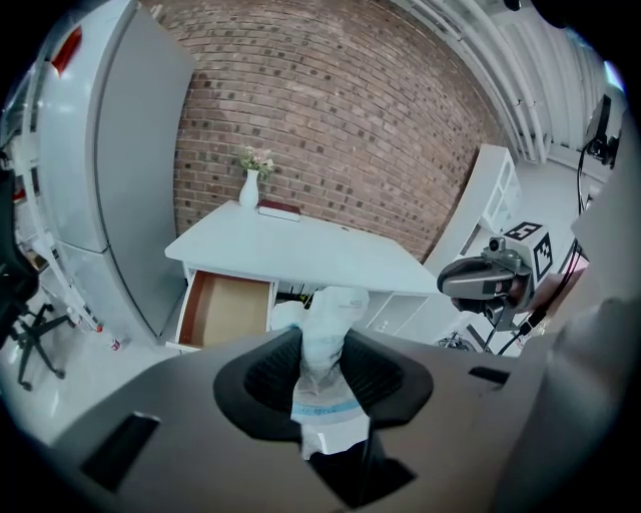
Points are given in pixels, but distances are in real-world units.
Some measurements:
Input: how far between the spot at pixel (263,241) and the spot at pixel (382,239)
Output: 88.0 centimetres
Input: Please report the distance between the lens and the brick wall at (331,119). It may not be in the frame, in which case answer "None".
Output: 70.6 centimetres
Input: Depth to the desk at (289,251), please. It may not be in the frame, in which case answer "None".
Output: 55.3 centimetres
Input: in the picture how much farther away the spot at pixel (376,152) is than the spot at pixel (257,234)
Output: 27.3 centimetres
